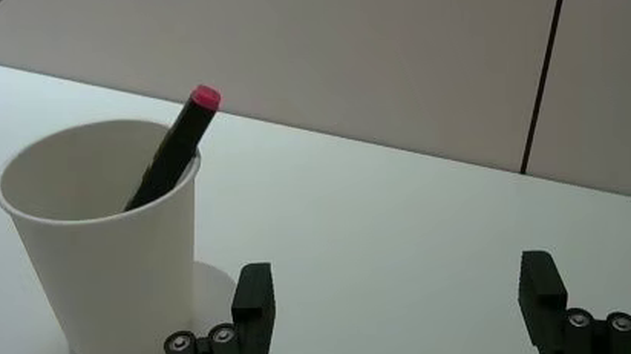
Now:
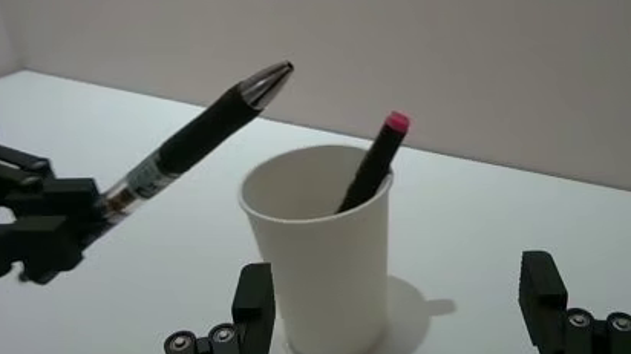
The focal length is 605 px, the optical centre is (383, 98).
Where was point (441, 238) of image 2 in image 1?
[252, 215]
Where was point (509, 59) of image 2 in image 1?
[325, 21]
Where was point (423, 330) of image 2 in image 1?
hidden
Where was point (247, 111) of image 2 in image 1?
moved
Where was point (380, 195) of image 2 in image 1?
[185, 182]
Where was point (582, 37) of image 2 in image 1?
[401, 3]
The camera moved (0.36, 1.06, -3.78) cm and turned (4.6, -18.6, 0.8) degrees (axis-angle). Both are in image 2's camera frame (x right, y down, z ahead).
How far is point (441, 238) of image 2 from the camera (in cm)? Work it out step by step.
In image 1: (252, 215)
Lens distortion: small
Without the rotation = (252, 215) rotated by (-4.6, 18.6, -0.8) degrees = (452, 265)
Disparity in y = 265 - 238 = 27 px
Pixels from centre = 265 - 98 = 167 px
Depth = (focal length * move down - pixels from centre * move ahead) / disparity = (605 * 1.06 - 167 * (-3.78)) / 27 = (641.3 - (-631.26)) / 27 = 1272.56 / 27 = 47.1 cm
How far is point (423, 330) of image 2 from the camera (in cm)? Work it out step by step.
In image 1: hidden, so can't triangulate
Depth by eye ~ 38.9 cm
